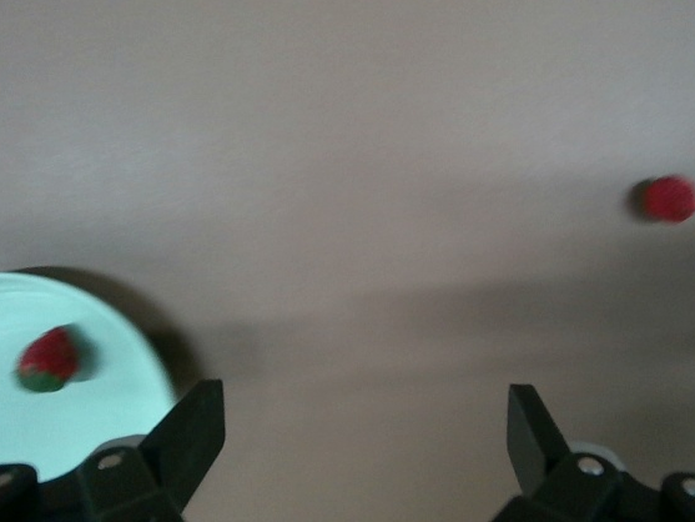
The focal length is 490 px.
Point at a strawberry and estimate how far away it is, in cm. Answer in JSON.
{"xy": [50, 360], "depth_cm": 27.9}
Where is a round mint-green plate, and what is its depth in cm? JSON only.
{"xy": [120, 396], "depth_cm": 30.4}
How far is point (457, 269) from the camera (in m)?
0.322
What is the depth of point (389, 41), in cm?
30.6
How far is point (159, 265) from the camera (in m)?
0.308
